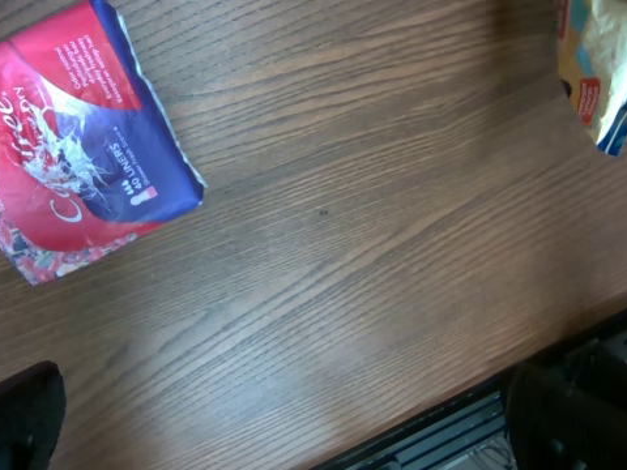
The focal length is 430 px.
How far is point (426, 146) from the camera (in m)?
0.36
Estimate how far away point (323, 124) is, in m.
0.33
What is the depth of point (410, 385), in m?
0.42
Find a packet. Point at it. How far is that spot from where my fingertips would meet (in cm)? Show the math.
Where the fingertips would meet: pixel (273, 386), depth ≈ 9.5 cm
Packet: pixel (37, 118), depth ≈ 22.9 cm
Ahead = object depth - fingertip depth = 22.9 - 9.5 = 13.4 cm
Right of the fingertips ≈ -13.0 cm
Down from the fingertips ≈ -9.8 cm
Total distance = √(ahead² + right² + down²) = √(13.4² + (-13.0)² + (-9.8)²) = 21.1 cm
